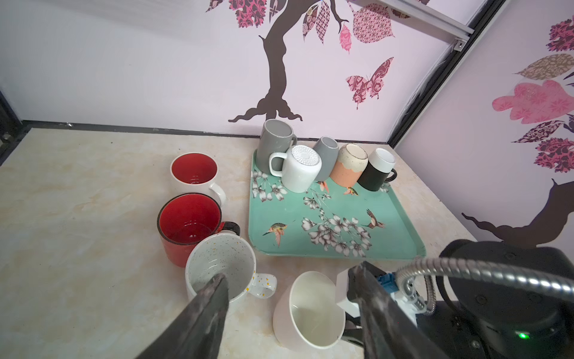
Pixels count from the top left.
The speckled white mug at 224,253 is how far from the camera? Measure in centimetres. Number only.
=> 32.4
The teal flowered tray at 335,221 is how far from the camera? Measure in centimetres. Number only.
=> 49.9
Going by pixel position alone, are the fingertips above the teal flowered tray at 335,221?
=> no
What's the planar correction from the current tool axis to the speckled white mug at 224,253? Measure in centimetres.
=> left: 10.6, down: 16.8
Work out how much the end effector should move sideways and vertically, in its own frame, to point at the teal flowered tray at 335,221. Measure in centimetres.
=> right: 11.4, down: 23.9
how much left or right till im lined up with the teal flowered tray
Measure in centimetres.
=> right: 11.4
